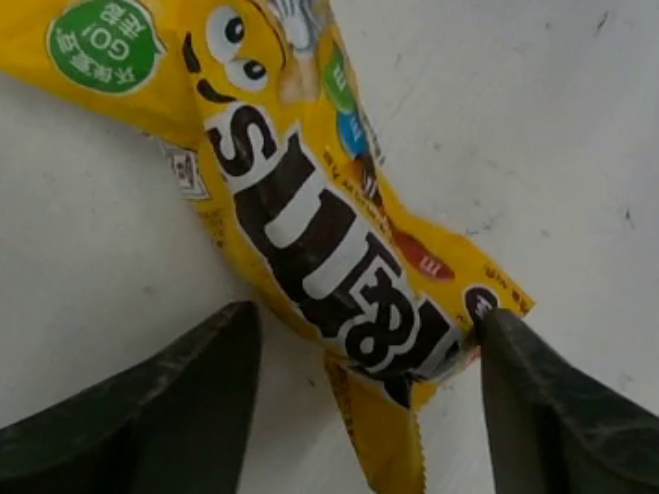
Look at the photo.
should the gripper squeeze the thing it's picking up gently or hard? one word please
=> gently
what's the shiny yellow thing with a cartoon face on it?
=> it's a bag of m&m's candy.
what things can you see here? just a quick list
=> an m&m's packet, two dark gripper fingers, a pale scuffed surface
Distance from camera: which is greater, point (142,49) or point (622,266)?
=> Point (622,266).
